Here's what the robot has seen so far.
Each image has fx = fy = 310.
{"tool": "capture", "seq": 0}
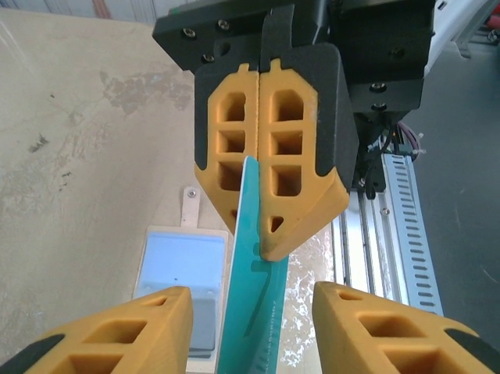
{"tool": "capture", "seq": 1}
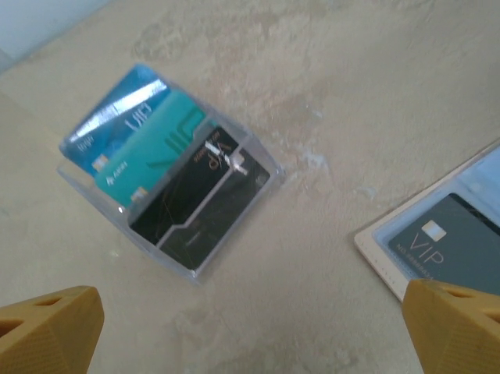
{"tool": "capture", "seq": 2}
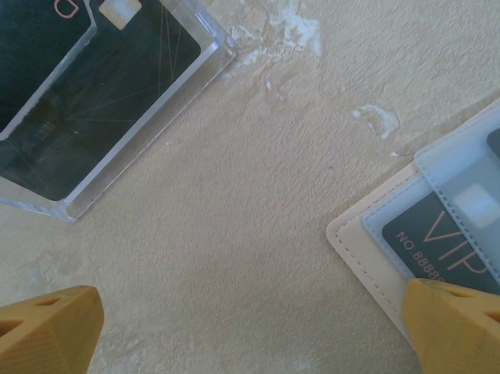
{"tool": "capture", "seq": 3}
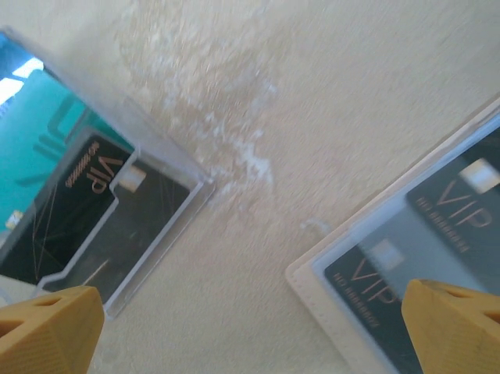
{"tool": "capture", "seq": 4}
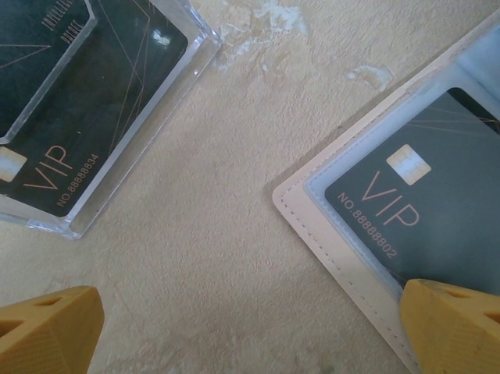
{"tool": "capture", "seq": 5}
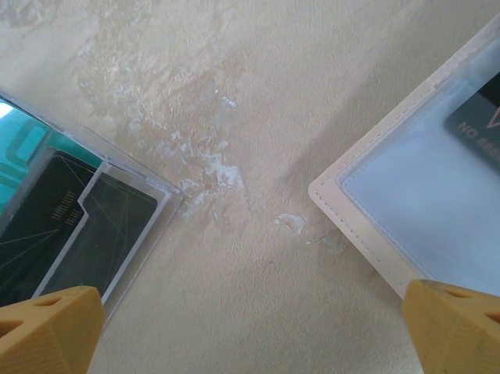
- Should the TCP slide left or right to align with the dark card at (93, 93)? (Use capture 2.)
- It's left for the dark card at (93, 93).
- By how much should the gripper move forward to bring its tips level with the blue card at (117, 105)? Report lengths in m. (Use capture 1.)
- Estimated 0.151 m.
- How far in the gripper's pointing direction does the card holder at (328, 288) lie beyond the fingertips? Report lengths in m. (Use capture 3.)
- About 0.032 m along the axis.
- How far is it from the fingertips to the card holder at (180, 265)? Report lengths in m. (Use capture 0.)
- roughly 0.294 m
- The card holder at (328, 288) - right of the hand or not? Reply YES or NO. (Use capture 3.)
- YES
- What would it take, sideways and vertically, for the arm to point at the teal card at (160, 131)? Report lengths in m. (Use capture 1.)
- Translate 0.062 m to the left and 0.012 m up.
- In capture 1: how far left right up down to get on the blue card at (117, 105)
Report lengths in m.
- Shift it 0.095 m to the left and 0.028 m up.
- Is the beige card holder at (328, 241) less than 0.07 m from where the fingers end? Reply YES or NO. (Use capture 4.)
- YES
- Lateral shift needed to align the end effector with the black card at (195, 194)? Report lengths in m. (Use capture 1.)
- 0.035 m to the left, approximately.
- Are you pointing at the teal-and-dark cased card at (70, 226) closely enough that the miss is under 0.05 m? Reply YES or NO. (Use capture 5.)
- NO
